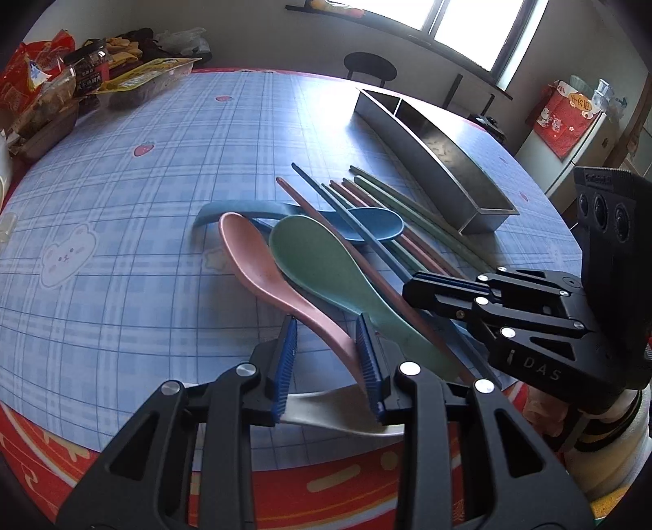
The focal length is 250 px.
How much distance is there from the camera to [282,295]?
12.8 cm

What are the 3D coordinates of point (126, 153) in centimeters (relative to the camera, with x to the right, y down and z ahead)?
(-21.5, -11.6, 18.7)

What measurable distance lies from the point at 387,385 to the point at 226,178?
19.5 cm

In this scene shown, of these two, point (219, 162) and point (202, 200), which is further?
point (219, 162)

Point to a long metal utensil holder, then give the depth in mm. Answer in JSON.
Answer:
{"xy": [408, 135], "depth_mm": 256}

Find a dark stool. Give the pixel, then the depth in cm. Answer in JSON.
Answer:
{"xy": [369, 67], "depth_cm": 87.1}

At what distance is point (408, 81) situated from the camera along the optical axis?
109.5cm

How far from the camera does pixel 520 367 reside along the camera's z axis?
7.9cm

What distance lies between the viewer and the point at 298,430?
106mm

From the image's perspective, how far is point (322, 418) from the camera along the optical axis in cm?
10.1

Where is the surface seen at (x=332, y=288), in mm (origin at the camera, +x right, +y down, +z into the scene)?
(4, 15, 144)

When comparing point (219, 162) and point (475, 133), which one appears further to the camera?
point (475, 133)

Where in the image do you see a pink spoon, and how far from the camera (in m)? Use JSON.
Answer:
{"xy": [253, 261], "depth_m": 0.135}

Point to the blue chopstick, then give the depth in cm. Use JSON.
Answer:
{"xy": [367, 237], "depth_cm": 16.1}

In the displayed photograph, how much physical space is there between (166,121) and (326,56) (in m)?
1.095

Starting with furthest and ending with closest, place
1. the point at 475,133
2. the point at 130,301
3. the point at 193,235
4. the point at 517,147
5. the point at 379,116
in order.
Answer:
the point at 517,147 → the point at 475,133 → the point at 379,116 → the point at 193,235 → the point at 130,301

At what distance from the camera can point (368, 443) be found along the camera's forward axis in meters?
0.108

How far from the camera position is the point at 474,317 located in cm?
11.3

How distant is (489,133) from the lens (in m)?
1.031

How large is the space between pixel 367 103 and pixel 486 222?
0.238m

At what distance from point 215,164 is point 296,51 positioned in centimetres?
113.4

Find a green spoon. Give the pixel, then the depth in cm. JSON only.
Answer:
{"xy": [318, 261], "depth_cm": 14.6}
